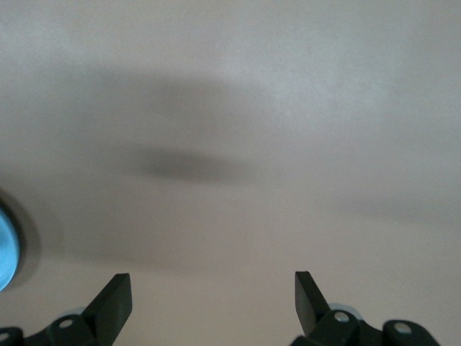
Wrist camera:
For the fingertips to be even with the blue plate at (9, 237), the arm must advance 0.240 meters.
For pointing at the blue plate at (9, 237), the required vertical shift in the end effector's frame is down.
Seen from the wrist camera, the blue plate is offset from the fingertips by 0.316 meters left.
